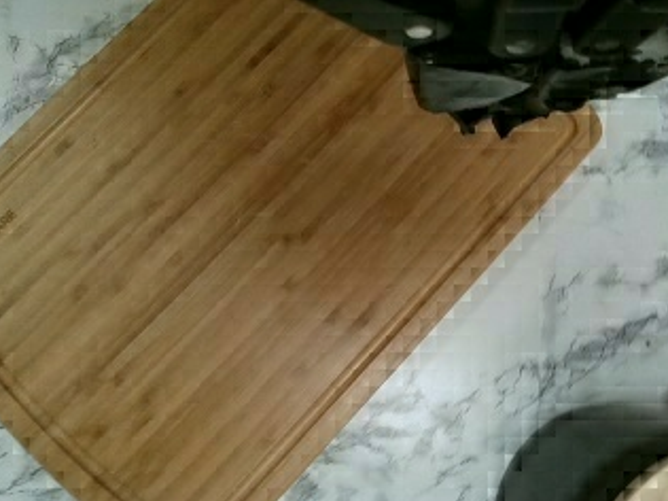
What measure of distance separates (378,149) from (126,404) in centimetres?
23.1

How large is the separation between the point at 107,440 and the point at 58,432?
3.1 cm

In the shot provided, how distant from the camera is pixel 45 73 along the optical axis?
18.70 inches

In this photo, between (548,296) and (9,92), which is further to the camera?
(9,92)

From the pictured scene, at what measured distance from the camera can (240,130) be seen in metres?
0.446

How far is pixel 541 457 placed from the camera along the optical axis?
383 millimetres

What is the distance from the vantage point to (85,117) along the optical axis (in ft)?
1.493

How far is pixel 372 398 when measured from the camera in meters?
0.422

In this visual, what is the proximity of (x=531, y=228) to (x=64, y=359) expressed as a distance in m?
0.317

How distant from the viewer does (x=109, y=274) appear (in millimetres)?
436

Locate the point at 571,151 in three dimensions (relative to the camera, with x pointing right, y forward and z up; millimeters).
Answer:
(159, 431, 66)

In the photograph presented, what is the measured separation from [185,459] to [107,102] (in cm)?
24.2

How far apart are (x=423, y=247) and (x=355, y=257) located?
4.5 cm

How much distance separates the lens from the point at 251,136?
0.445 meters

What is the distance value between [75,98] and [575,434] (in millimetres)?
390

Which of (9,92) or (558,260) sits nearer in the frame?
(558,260)

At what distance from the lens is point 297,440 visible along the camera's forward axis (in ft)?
1.367

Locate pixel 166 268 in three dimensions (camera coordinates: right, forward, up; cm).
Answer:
(-10.9, 43.4, -1.2)

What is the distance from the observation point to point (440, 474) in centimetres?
41.6

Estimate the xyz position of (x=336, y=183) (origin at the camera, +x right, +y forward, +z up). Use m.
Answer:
(0.001, 0.436, 0.045)

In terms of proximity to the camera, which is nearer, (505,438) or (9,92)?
(505,438)
